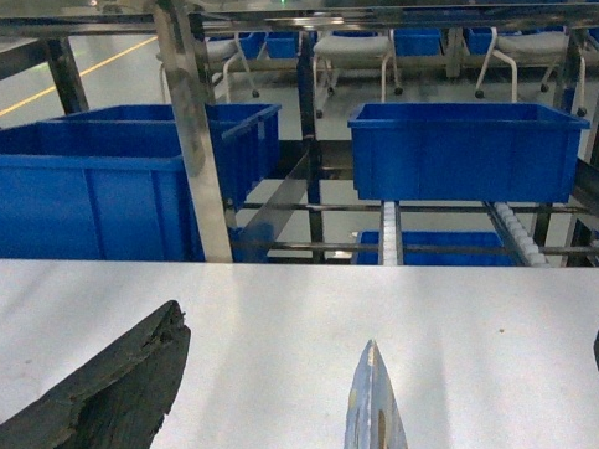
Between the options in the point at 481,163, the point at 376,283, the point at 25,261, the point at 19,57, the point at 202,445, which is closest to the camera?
the point at 202,445

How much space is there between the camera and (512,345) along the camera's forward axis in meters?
0.50

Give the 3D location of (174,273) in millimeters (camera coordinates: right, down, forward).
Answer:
(-159, 63, 662)

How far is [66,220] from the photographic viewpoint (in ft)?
2.53

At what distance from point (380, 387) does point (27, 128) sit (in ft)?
3.35

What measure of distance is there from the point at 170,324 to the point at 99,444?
0.02m

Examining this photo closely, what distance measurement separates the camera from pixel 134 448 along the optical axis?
3.38 inches

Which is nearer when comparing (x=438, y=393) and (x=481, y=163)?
(x=438, y=393)

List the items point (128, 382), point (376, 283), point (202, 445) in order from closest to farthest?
point (128, 382), point (202, 445), point (376, 283)

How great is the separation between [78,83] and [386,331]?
122.2 centimetres

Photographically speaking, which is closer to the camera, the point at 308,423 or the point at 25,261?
the point at 308,423

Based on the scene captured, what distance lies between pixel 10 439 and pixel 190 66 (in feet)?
1.70

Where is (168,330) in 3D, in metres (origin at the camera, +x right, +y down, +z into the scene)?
(-0.023, 0.019, 0.093)

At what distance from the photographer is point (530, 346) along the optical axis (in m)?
0.49

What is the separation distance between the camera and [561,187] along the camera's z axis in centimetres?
97.7

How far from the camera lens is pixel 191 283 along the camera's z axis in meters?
0.64

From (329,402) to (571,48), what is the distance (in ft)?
3.45

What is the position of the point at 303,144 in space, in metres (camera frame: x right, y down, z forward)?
(0.012, -0.215, 1.333)

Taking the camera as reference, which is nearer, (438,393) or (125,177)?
(438,393)

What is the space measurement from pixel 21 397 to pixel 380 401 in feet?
1.28

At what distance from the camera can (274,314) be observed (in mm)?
581

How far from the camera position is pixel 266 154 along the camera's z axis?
3.977 feet

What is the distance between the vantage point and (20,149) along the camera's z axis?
41.25 inches
